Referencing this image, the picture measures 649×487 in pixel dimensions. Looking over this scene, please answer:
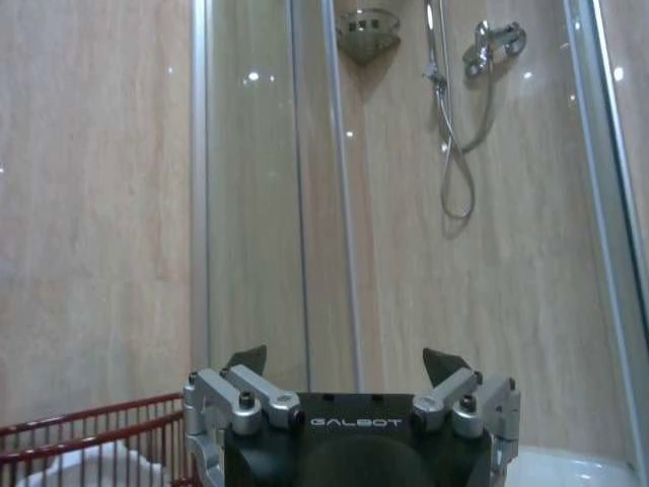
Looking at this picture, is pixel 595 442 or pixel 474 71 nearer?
pixel 595 442

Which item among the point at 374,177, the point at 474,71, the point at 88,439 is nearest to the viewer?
the point at 88,439

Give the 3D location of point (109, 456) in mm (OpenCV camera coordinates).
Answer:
(-343, 242, 512)

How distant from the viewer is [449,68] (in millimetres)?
1382

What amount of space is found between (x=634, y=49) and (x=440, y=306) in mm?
842

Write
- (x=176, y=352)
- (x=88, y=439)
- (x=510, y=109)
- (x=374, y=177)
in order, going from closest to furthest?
1. (x=88, y=439)
2. (x=176, y=352)
3. (x=510, y=109)
4. (x=374, y=177)

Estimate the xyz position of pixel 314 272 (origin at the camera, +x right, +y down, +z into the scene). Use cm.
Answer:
(-2.9, 3.6, 66.5)

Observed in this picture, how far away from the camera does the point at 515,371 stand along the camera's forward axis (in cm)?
112.9

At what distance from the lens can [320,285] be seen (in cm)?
65.8

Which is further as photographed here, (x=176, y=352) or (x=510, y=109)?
(x=510, y=109)

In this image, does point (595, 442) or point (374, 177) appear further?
point (374, 177)

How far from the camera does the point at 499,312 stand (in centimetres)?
118.1

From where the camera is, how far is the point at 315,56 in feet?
2.36

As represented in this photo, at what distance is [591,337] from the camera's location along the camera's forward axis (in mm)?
1012

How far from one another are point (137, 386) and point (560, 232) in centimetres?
128.2

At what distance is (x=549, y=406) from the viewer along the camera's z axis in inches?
41.91

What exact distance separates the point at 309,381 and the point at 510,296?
85.5 cm

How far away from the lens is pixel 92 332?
723 millimetres

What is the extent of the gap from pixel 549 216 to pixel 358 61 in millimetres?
1021

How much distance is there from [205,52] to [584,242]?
125.7 cm

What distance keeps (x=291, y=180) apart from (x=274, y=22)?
0.947 ft

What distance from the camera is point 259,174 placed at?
798 mm

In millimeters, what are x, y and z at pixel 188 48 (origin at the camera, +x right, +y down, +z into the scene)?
(-423, -450, 988)
